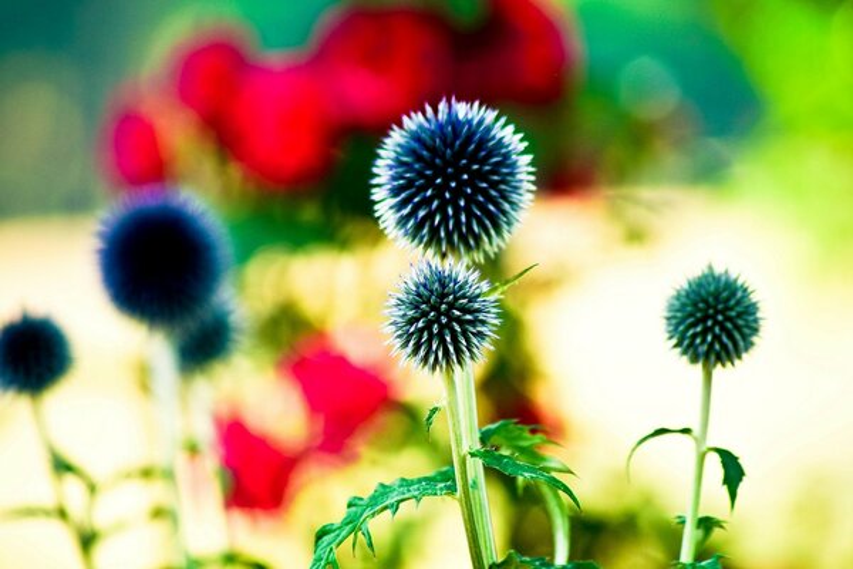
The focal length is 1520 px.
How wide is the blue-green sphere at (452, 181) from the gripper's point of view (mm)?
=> about 40 mm
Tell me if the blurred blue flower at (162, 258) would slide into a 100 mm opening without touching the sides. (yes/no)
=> yes
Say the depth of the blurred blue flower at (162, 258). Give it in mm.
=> about 554 mm
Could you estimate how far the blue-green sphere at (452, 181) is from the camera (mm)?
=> about 368 mm
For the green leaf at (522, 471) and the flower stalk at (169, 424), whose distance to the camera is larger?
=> the flower stalk
